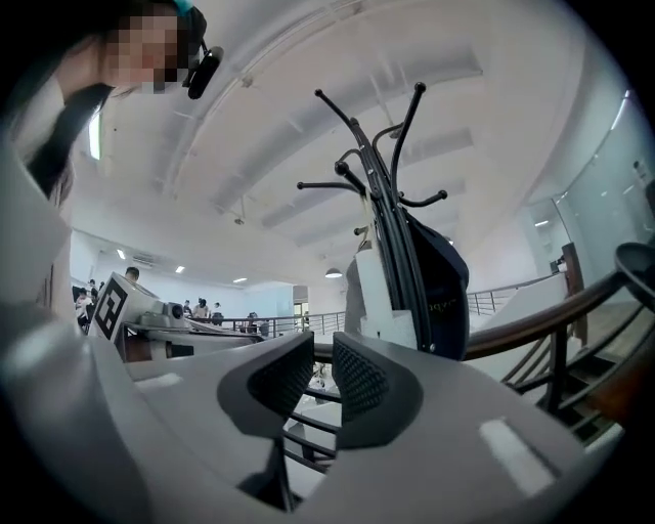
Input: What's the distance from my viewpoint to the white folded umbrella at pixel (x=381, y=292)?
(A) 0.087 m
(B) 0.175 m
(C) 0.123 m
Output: (B)
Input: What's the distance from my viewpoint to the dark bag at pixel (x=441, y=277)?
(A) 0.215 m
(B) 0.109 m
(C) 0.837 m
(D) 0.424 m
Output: (A)
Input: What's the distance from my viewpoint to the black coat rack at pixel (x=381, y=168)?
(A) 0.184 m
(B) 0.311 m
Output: (B)
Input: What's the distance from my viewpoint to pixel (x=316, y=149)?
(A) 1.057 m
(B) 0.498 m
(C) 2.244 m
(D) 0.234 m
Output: (C)
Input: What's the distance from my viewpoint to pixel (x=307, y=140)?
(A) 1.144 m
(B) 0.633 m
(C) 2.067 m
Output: (C)
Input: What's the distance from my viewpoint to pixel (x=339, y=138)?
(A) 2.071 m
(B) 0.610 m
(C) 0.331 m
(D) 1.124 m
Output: (A)
